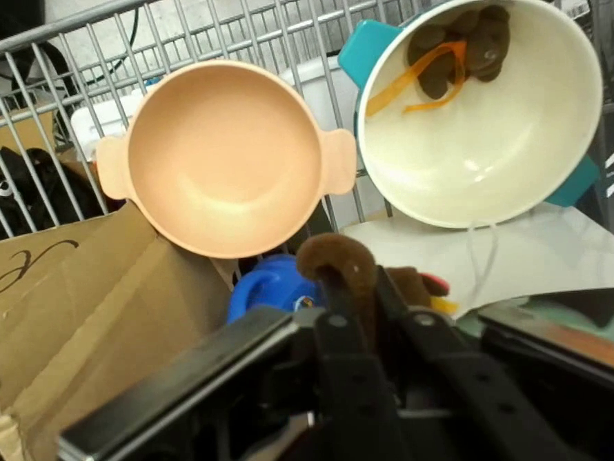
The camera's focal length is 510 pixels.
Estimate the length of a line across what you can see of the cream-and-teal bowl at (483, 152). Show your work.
Physical span ≈ 12.5 cm
Opposite edges: (356, 137), (602, 85)
Span in the image = √((602 − 356)² + (137 − 85)²) = 251 px
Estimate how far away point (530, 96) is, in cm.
29.6
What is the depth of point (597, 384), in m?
0.102
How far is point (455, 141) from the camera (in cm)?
32.0
